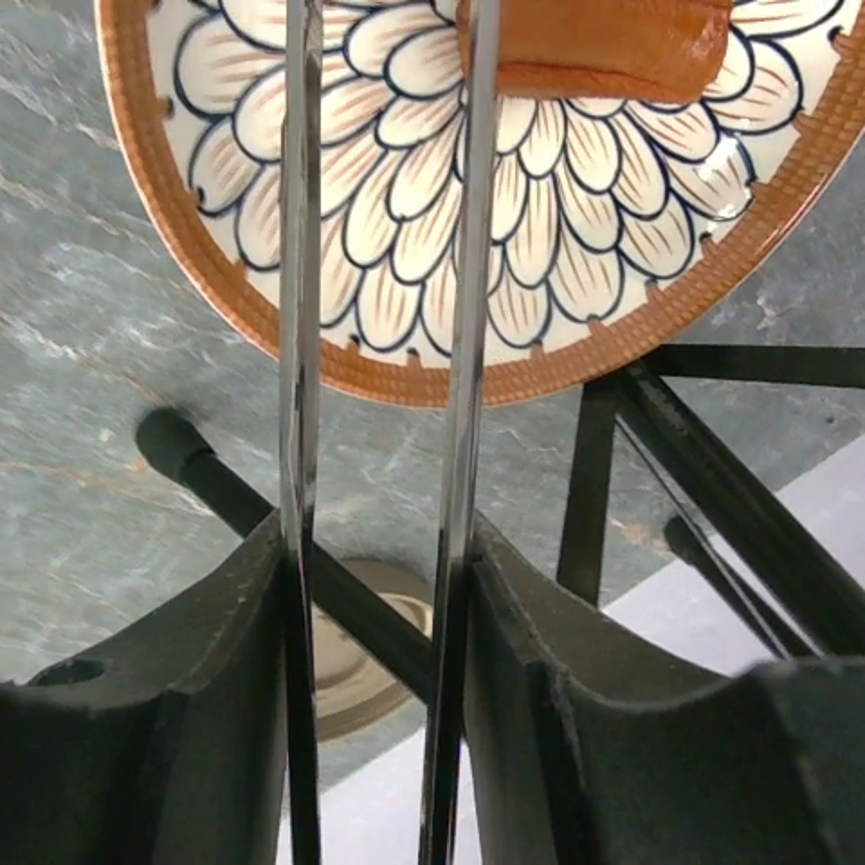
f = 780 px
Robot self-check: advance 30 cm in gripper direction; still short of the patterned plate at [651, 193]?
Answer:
No
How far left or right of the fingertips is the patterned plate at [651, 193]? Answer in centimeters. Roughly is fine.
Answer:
Around 8 cm right.
